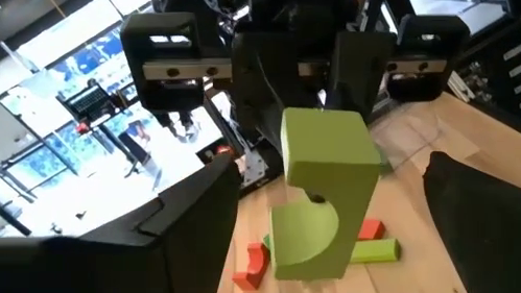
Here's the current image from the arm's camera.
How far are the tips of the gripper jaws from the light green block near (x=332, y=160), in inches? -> 0.4in.
